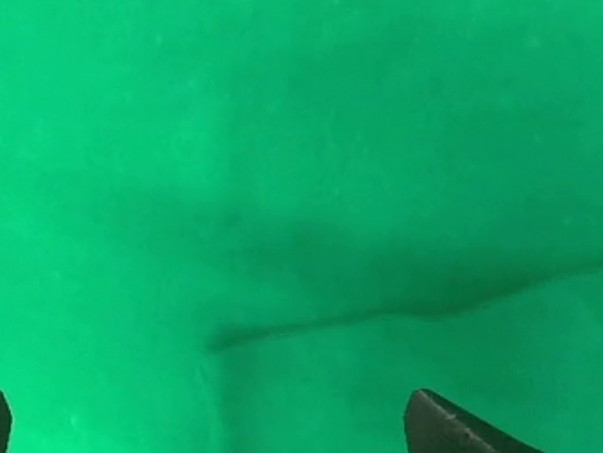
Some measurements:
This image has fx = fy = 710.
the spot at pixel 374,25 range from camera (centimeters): 19.9
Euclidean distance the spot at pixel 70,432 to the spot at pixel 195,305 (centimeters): 7.8
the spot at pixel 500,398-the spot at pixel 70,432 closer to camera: spot at pixel 500,398
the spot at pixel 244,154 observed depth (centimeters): 21.5
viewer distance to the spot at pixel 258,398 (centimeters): 22.7
